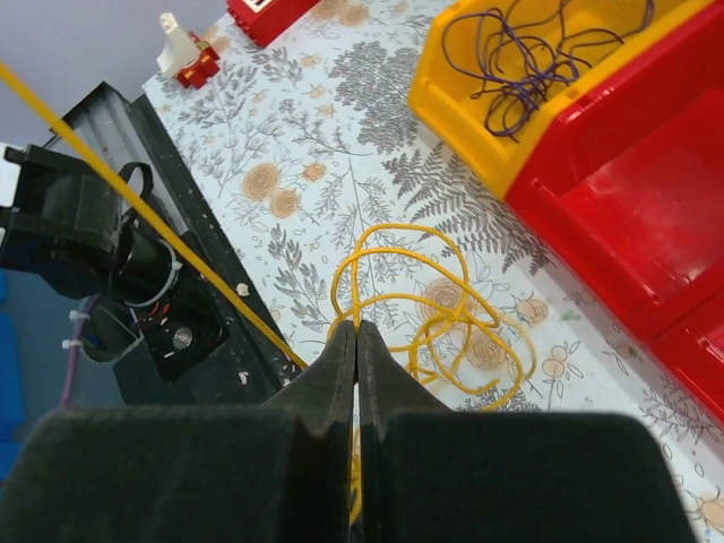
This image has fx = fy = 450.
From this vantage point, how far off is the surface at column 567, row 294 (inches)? about 11.3in
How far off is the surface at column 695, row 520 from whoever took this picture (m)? about 0.228m
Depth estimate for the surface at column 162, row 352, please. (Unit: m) about 0.382m
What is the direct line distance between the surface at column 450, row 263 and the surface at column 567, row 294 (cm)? about 8.1cm
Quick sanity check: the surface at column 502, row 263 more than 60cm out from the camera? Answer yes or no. no
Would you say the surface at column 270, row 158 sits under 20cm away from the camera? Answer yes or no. no
